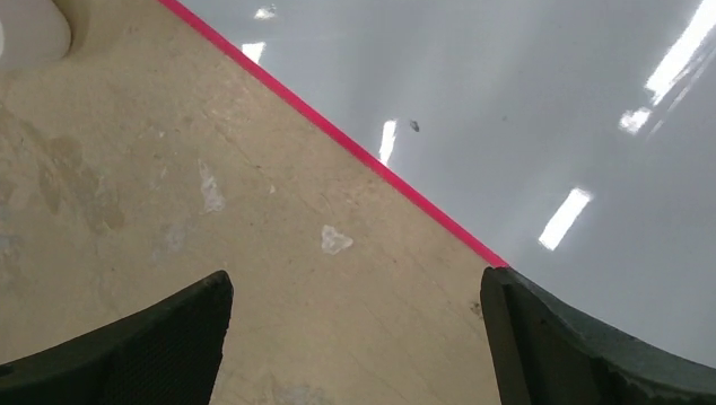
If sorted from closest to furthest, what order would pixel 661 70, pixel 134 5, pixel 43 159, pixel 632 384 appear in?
1. pixel 632 384
2. pixel 661 70
3. pixel 134 5
4. pixel 43 159

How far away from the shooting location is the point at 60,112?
0.27 metres

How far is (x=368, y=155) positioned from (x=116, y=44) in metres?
0.14

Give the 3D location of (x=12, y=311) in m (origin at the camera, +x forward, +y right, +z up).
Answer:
(0.319, -0.217, -0.069)

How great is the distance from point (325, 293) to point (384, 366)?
56mm

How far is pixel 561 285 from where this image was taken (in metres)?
0.24

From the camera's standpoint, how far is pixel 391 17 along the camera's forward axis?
0.703 ft

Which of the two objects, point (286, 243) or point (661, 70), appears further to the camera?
point (286, 243)

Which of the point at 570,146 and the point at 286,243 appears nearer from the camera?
the point at 570,146

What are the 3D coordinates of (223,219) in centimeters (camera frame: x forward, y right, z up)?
(26.8, -7.3, -0.9)

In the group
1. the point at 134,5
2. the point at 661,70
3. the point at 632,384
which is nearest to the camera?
the point at 632,384

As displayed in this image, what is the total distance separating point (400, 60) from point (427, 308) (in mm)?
132

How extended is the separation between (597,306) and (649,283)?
0.090 ft

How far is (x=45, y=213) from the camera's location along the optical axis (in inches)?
11.37

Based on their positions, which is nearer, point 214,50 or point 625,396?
point 625,396

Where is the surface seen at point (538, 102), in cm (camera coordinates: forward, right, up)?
(21.4, 8.2, 4.6)

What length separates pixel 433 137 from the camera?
229 millimetres

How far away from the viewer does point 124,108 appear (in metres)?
0.26

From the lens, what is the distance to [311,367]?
292 millimetres

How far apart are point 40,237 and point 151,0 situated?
0.519 feet

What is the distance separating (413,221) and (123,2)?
17.7 centimetres

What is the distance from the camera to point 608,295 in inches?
9.42

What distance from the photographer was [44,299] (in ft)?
1.02
